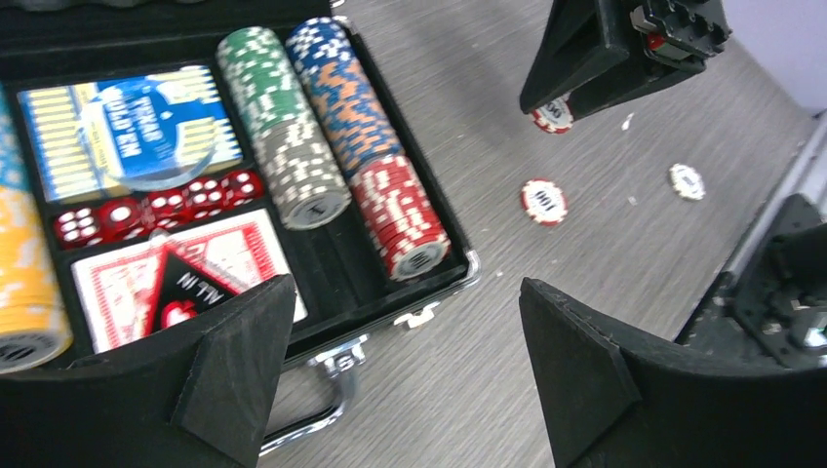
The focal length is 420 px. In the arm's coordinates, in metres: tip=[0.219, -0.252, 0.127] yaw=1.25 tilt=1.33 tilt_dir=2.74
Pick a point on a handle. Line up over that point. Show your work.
Handle: at (339, 360)
Going straight down, the gripper lands at: (361, 333)
Error right in the picture ≈ -0.009 m
Error up in the picture ≈ -0.014 m
Picture right, in the arm's axes = (cos(yaw), sin(yaw)) = (cos(1.25), sin(1.25)) = (0.315, 0.949)
Picture up, in the arm's axes = (-sin(yaw), cos(yaw)) = (-0.949, 0.315)
Move = error right × picture right + error up × picture up = -0.009 × (0.315, 0.949) + (-0.014) × (-0.949, 0.315) = (0.010, -0.013) m
Target = tip + move = (0.219, -0.252) + (0.010, -0.013) = (0.229, -0.265) m
Distance to move = √(0.010² + (-0.013)²) = 0.016 m
Lined up before the move (within 0.02 m)? 0.016 < 0.02, so yes
